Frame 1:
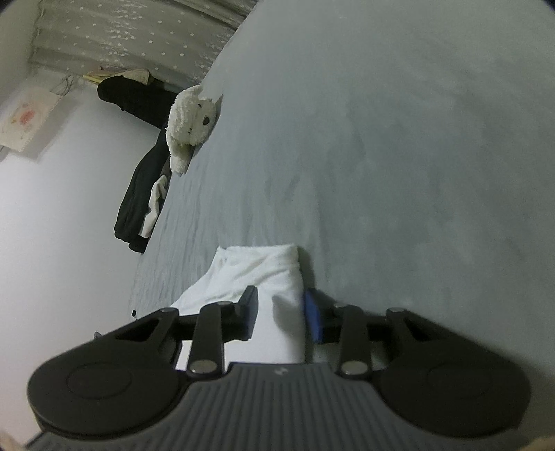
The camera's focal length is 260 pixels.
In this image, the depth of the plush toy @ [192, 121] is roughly 54.3 cm.
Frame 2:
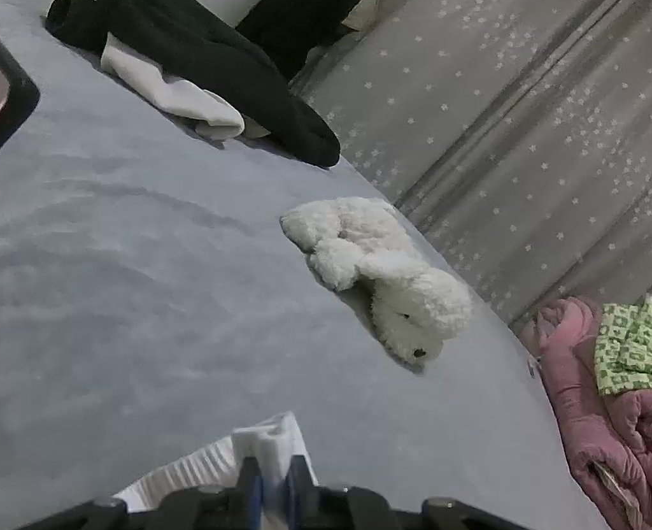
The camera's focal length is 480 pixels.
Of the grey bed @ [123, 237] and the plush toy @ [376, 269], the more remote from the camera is the plush toy.
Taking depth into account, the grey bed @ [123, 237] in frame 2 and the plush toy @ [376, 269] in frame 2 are 31.1 cm apart.
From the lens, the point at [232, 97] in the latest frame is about 75.7 cm away.
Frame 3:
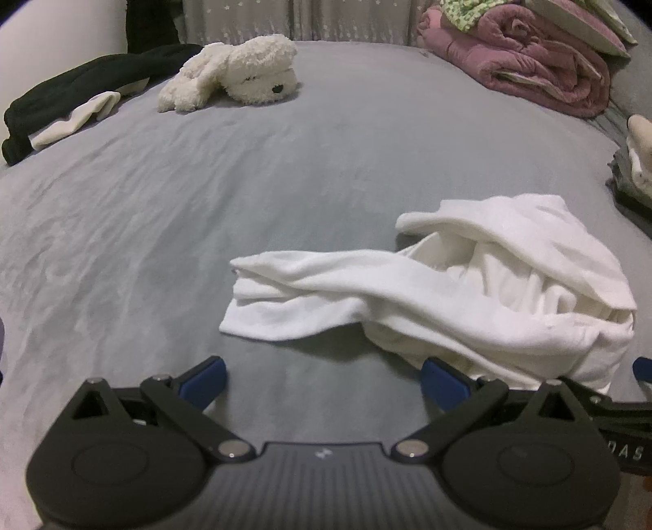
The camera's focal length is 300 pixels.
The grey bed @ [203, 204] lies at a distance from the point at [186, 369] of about 14.8 cm.
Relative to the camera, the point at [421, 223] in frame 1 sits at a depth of 10.5 cm.
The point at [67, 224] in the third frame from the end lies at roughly 148.4 cm from the camera.
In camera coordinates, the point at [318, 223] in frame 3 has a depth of 22.3 cm.
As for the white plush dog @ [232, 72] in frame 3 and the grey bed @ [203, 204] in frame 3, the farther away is the white plush dog.
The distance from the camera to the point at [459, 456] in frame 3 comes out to 5.3 cm.
